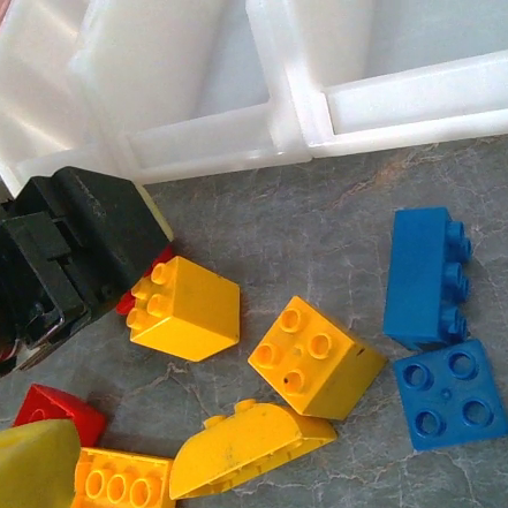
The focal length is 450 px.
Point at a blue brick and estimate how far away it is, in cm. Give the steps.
Pixel: (453, 408)
Opposite edges: (438, 350), (463, 442)
Span in the image = √((463 - 438)² + (442 - 350)²) = 95 px
Actual span ≈ 3.1 cm
Depth = focal length × actual span / span in the image = 450 × 3.1 / 95 = 14.7 cm
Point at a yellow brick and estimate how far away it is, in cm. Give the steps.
Pixel: (315, 362)
Opposite edges: (288, 401), (340, 328)
Span in the image = √((340 - 288)² + (401 - 328)²) = 90 px
Actual span ≈ 3.2 cm
Depth = focal length × actual span / span in the image = 450 × 3.2 / 90 = 16.0 cm
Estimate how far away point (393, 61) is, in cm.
23.2
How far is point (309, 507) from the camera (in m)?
0.182
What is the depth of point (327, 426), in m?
0.183
